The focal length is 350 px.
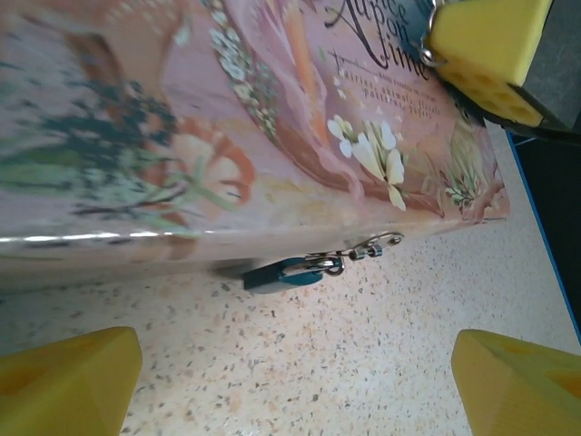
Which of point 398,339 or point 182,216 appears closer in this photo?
point 182,216

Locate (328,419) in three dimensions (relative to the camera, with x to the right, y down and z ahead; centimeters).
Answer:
(1.9, 10.2, 17.8)

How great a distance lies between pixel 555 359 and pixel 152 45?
0.10m

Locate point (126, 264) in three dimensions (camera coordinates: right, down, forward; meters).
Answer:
(-0.031, 0.009, 0.066)

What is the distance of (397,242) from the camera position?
0.12 metres

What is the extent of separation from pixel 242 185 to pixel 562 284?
2.343ft

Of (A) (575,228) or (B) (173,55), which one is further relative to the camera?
(A) (575,228)

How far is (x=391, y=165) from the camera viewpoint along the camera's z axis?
0.381ft

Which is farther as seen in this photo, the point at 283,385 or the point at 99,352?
the point at 283,385

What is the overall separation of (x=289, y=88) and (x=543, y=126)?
12.8cm

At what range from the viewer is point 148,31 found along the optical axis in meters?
0.07

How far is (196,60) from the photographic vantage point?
73 mm

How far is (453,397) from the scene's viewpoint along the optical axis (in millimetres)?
260

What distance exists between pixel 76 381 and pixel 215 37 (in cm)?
7.7

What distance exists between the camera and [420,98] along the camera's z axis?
0.15m

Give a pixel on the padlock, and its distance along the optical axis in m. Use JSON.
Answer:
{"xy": [277, 272], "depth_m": 0.140}

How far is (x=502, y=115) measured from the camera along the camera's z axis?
0.17m

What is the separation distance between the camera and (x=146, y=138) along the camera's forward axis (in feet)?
0.20
